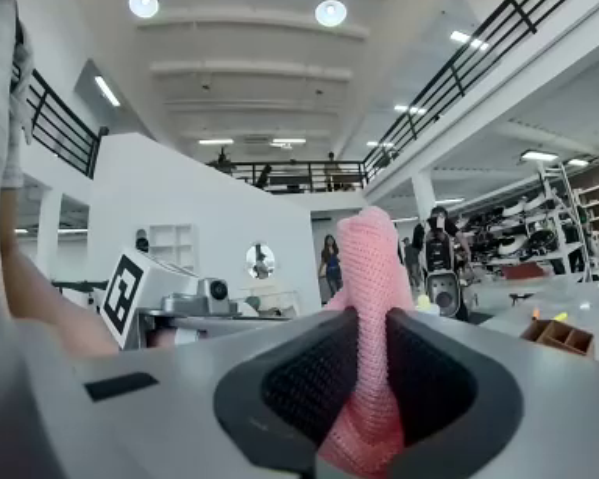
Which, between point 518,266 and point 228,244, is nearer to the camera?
point 518,266

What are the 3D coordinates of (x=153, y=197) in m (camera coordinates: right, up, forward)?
(-2.398, 0.592, 3.756)

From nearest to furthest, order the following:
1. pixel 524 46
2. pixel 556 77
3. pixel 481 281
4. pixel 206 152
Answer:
pixel 556 77 → pixel 524 46 → pixel 481 281 → pixel 206 152

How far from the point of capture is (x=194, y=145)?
674.2cm

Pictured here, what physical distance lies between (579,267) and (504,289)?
106.1 centimetres

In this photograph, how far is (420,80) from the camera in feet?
11.163

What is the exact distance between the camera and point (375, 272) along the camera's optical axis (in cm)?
10.7

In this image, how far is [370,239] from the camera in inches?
4.27

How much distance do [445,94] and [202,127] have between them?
6443 millimetres

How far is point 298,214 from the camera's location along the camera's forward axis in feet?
14.046

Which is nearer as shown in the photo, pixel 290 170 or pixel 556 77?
pixel 556 77

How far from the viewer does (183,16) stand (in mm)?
3260

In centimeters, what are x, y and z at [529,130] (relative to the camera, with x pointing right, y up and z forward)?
(327.8, 151.1, 209.6)

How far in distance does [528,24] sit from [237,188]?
15.564ft

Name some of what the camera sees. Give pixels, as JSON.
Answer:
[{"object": "crumpled pink mesh cloth", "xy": [365, 262]}]

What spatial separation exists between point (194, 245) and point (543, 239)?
15.166 feet

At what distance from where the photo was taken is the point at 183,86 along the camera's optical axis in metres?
5.035

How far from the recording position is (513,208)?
74.09 inches
